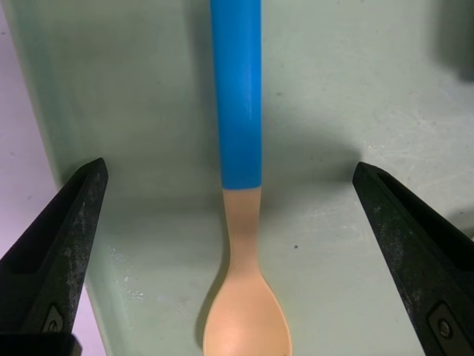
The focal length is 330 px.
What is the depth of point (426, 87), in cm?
11.5
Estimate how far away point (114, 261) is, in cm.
14.3
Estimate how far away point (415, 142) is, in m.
0.122
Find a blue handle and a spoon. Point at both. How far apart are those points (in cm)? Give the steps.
Blue handle: pixel (237, 157), depth ≈ 10.9 cm
Spoon: pixel (246, 327), depth ≈ 15.0 cm
Offset across the image ≈ 7.4 cm
Depth offset = 15.0 − 10.9 = 4.1 cm
Total distance = √(offset across the image² + depth offset²) = √(7.4² + 4.1²) = 8.5 cm
